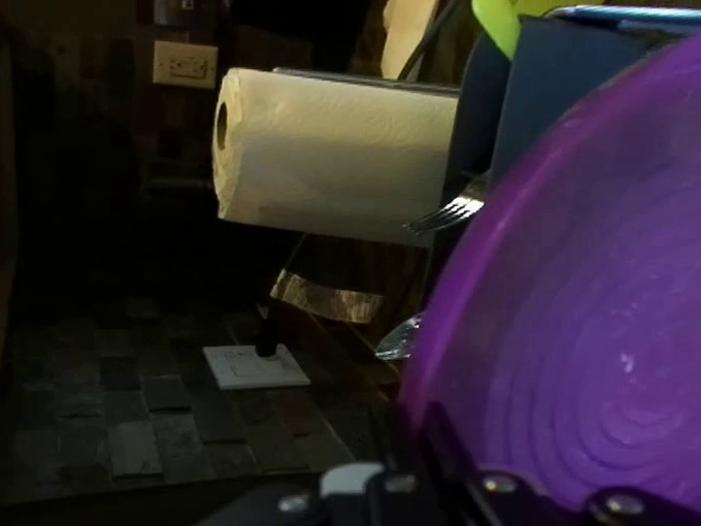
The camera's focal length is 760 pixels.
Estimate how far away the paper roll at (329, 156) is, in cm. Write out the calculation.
Physical size ≈ 13.5 cm
Edge pixels: (319, 234), (339, 81)
Size in pixels = sqrt((339 - 319)^2 + (234 - 81)^2) = 154 px
Distance = focal length * physical size / size in pixels = 760 * 13.5 / 154 = 66.6 cm
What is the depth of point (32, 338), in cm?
102.3
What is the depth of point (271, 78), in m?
0.663
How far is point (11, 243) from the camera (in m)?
1.277
